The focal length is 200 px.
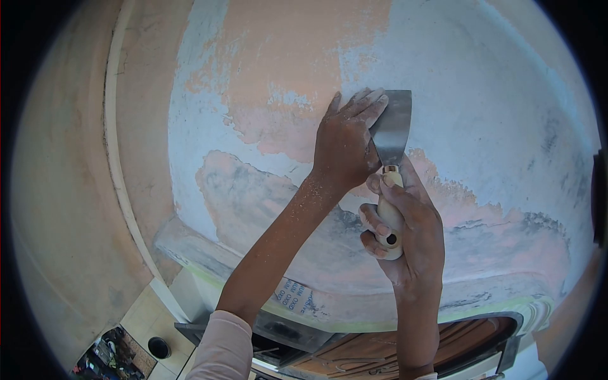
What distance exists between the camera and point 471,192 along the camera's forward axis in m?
0.250

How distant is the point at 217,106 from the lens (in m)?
0.289

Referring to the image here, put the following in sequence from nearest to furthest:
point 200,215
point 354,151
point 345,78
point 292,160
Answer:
point 354,151 → point 345,78 → point 292,160 → point 200,215

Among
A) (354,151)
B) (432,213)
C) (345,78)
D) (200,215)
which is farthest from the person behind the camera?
(200,215)

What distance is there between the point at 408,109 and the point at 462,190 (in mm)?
176

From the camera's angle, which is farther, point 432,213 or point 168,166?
point 168,166

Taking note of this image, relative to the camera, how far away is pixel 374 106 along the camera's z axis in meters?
0.196

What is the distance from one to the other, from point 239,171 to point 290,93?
17.1 centimetres

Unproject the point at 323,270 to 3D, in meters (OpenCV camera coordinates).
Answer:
(0.031, 0.163, 0.417)

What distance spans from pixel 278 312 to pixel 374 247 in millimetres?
335

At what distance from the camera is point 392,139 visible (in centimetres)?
19.2

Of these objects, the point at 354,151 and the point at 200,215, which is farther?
the point at 200,215

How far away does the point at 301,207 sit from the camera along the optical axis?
0.236 metres

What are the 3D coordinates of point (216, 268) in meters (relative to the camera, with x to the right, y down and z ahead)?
(-0.228, 0.173, 0.419)

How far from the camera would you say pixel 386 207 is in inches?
6.62

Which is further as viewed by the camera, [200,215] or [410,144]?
[200,215]

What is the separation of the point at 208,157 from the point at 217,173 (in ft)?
0.122

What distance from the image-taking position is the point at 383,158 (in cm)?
19.0

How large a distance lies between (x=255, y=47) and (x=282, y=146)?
0.563 ft

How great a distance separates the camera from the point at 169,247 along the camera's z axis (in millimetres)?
407

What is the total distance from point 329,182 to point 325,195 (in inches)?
0.65

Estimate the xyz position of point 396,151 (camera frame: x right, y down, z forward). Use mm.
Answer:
(92, -50, 186)

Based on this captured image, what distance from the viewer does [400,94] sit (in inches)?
8.20
